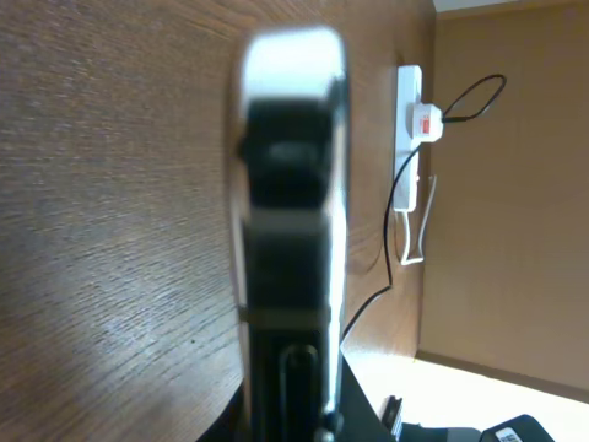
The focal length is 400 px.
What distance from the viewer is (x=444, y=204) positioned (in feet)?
2.872

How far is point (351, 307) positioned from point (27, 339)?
340 mm

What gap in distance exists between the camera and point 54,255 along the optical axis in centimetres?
13.0

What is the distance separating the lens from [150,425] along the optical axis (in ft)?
0.561

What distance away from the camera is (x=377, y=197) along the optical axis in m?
0.496

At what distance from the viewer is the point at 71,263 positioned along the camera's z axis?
0.442 feet

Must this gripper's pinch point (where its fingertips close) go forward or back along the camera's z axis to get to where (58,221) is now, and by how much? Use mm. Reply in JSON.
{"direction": "forward", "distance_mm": 35}

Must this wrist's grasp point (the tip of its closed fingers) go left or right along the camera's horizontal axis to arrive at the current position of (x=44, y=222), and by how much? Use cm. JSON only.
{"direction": "left", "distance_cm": 8.0}

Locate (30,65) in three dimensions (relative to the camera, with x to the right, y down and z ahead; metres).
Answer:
(-0.078, -0.046, 0.120)

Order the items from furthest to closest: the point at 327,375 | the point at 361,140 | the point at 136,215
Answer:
1. the point at 361,140
2. the point at 136,215
3. the point at 327,375

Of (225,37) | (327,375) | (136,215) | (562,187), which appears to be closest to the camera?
(327,375)

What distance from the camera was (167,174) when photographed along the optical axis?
171 mm

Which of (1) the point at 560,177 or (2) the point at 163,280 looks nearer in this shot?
(2) the point at 163,280

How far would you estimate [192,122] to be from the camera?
7.22 inches

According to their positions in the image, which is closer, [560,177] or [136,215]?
[136,215]

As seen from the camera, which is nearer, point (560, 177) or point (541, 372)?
point (560, 177)

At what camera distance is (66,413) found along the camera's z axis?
13.7cm

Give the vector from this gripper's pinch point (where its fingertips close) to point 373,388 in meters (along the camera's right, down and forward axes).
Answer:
(0.108, 0.198, 0.451)

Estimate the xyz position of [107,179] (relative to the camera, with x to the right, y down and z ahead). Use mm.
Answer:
(-67, -15, 144)

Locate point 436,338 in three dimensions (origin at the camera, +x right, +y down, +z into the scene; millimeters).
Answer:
(335, 276, 924)

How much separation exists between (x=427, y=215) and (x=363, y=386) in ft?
1.660

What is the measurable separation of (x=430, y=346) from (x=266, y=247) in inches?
38.65

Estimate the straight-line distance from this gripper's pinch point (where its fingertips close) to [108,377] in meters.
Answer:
0.094

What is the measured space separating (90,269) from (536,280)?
2.903 ft

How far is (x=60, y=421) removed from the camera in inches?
5.31

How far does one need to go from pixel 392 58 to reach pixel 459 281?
55.8cm

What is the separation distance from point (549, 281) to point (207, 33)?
85.4 centimetres
